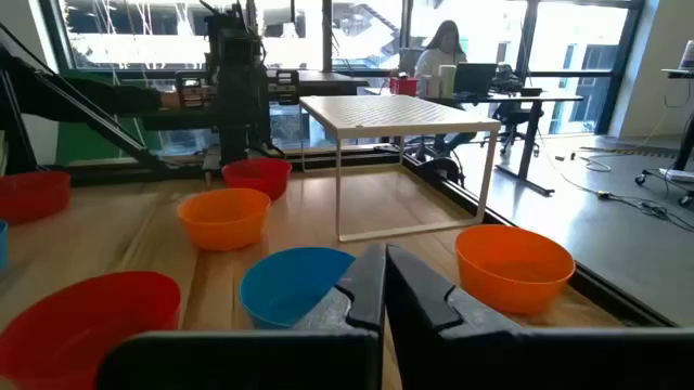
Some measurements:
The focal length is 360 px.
- State whether the gripper appears to the left or right of the small red round plastic bowl near (61, 336) in the photo.
- right
- Does steering the gripper right carry it toward the blue bowl near (287, 282)?
- no
- Does the orange bowl near (516, 267) have to shift right or left so it's in the horizontal middle of the photo?
- left
- Which vertical direction in the image is the orange bowl near (516, 267) from the small red round plastic bowl near (61, 336)? Answer up or down.
- up
- If the gripper moves 9cm straight forward, do its fingertips undershoot the position level with the small red round plastic bowl near (61, 336)?
- yes
